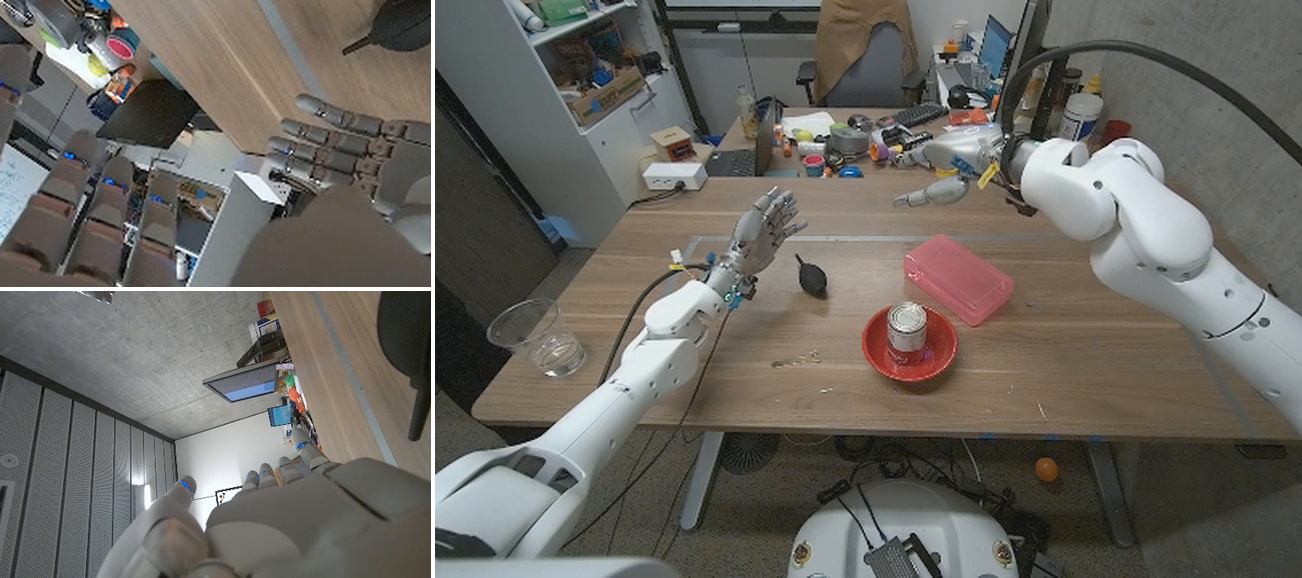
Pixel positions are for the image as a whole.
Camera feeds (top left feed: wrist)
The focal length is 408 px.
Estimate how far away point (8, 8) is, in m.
1.030
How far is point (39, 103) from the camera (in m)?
2.315
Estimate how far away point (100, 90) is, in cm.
125.9
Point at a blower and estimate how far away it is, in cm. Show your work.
Position in the image: (410, 15)
Edge pixels: (385, 1), (428, 44)
Span in pixels = sqrt((428 - 385)^2 + (44 - 1)^2) = 61 px
Real span: about 5.2 cm
Distance = focal length * real span / span in pixels = 408 * 5.2 / 61 = 34.8 cm
